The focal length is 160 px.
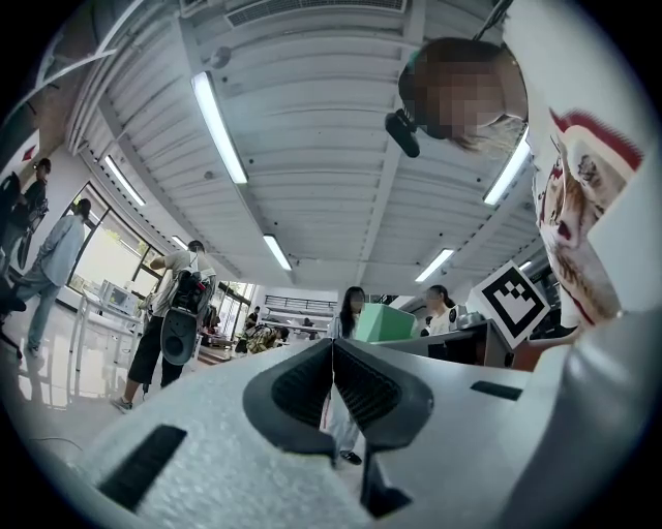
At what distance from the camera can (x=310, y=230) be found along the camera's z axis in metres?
2.835

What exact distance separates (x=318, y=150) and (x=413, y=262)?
3.085m

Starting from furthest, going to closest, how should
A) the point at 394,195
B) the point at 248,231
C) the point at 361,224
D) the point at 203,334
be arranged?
the point at 203,334 → the point at 248,231 → the point at 361,224 → the point at 394,195

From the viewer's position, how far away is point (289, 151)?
5.232 feet

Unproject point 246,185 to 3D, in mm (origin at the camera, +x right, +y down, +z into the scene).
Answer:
(-1249, -1160, 2001)

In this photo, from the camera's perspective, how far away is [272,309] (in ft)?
13.603

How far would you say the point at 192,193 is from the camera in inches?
82.11

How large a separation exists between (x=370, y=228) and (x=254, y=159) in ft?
6.598

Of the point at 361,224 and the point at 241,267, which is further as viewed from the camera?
the point at 241,267

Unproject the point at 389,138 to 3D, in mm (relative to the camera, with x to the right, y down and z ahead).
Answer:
(626, -1344, 1354)

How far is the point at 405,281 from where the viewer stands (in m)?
4.295

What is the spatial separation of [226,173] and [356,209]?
6.650 ft

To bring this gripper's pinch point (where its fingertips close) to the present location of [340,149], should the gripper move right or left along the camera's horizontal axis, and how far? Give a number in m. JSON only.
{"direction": "right", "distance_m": 0.102}

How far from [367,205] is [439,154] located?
3.852 feet

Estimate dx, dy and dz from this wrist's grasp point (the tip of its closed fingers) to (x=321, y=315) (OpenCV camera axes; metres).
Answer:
(-0.275, 1.338, 3.915)

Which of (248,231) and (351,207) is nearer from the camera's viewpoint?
(351,207)

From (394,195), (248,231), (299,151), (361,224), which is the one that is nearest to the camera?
(299,151)

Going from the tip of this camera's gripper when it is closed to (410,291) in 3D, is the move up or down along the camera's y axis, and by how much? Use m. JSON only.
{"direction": "down", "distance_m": 0.909}

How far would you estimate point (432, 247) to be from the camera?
2877 mm

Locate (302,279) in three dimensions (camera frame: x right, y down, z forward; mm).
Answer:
(-881, 491, 4732)

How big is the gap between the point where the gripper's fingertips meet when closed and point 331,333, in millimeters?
1363

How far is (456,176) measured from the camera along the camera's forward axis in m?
1.570

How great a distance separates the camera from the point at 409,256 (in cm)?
324.1

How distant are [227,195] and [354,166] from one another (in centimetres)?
205.2

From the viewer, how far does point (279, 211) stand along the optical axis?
2457mm

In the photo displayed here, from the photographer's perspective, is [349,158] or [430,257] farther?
[430,257]

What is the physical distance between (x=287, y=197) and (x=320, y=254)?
158.1cm
